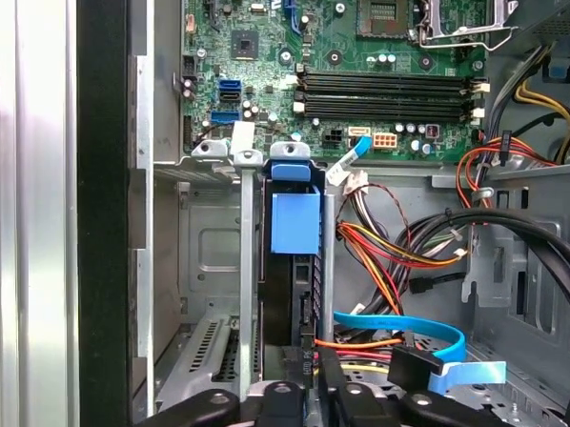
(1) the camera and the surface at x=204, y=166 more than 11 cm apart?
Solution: yes
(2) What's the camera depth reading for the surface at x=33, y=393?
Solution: 31.7 cm, roughly.
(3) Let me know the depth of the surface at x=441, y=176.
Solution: 31.3 cm or so.
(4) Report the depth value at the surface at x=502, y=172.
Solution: Approximately 27.7 cm.
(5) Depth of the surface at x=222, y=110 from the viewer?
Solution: About 29.7 cm from the camera.
